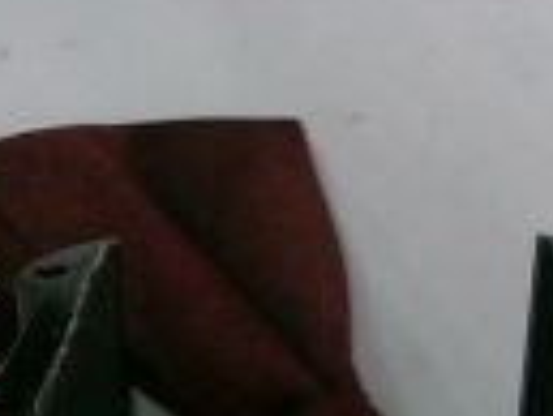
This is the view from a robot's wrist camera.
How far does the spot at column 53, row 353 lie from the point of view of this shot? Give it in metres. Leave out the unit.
0.075
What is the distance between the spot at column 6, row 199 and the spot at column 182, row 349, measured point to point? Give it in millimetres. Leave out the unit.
41
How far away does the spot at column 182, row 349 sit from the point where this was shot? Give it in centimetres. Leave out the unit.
11.8
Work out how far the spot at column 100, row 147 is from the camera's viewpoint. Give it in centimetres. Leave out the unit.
14.5
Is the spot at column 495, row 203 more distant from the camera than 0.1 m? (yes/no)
yes
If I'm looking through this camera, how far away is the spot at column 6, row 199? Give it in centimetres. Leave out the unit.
14.0
